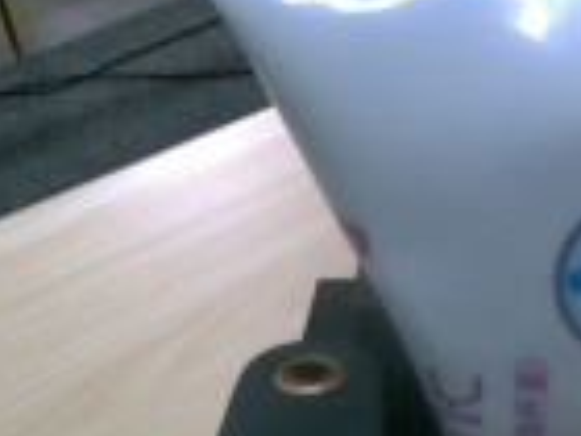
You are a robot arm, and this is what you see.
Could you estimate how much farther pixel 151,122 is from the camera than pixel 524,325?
Pixel 151,122 sits 139.9 cm further back.
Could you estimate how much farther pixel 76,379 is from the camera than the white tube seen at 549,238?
Pixel 76,379 sits 30.0 cm further back.
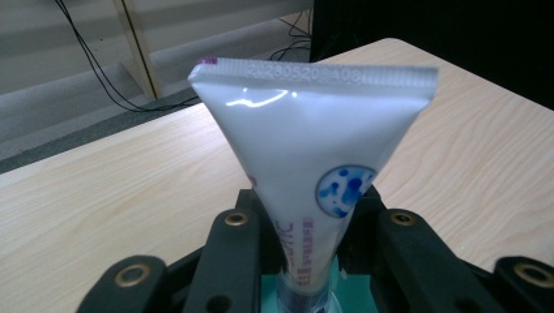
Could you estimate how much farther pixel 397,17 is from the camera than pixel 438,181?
Pixel 397,17 sits 89.5 cm further back.
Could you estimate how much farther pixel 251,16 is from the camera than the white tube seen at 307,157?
Pixel 251,16 sits 148.5 cm further back.
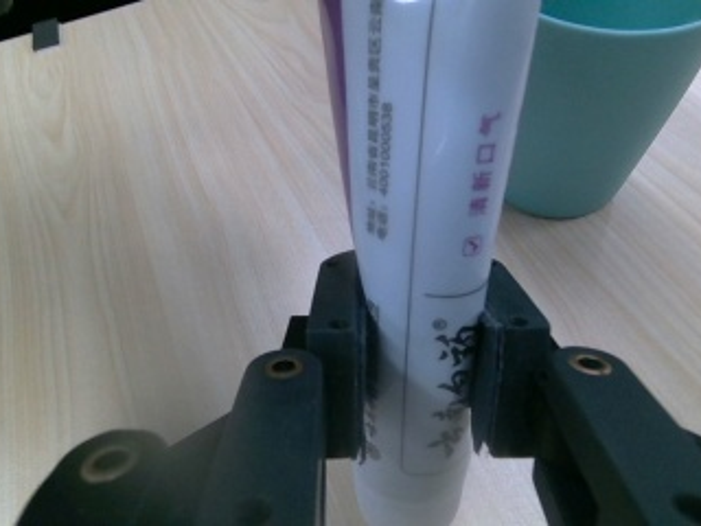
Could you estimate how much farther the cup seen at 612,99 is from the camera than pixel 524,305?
The cup seen at 612,99 sits 9.2 cm further back.
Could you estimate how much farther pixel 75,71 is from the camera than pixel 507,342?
Pixel 75,71 sits 29.5 cm further back.
